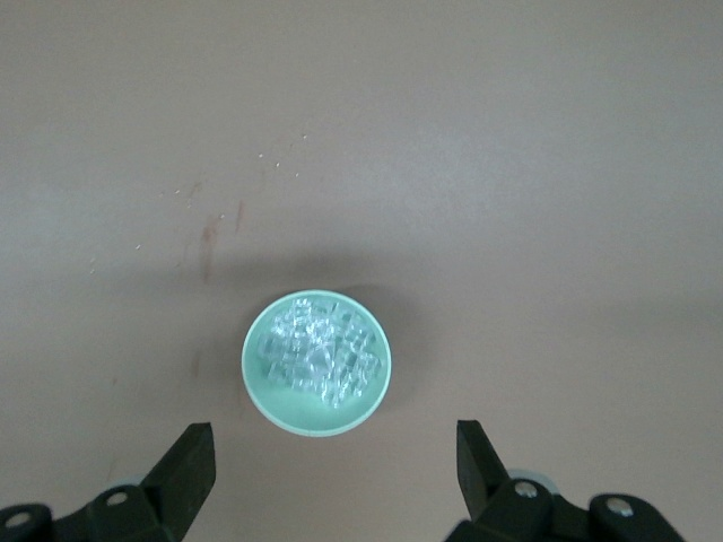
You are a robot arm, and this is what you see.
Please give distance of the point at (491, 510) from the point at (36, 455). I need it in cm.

About 54.2cm.

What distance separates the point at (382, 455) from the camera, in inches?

18.0in from the camera.

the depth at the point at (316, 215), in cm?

I'd estimate 42.9cm.

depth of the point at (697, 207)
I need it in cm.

42.5cm or so.

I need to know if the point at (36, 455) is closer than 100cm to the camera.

yes

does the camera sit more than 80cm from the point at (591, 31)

no

